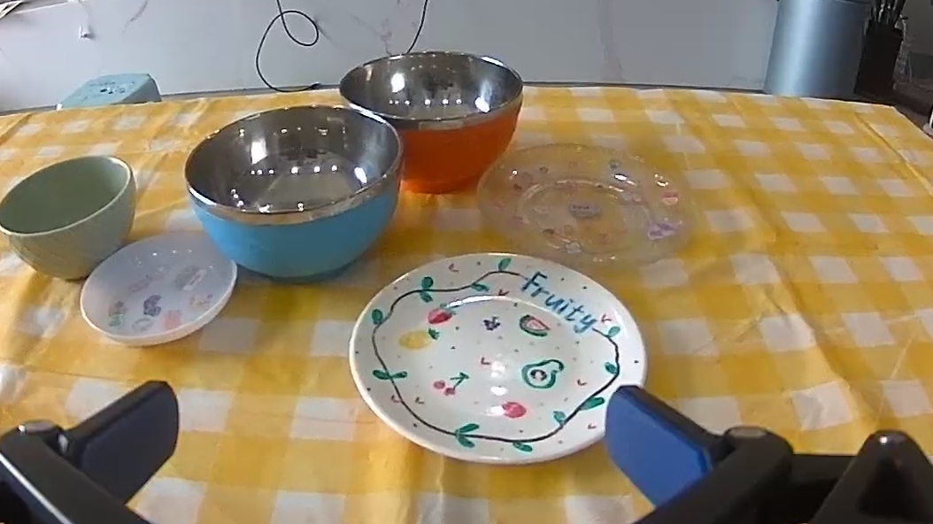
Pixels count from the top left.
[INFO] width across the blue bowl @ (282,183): 118 millimetres
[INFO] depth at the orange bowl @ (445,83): 485 millimetres
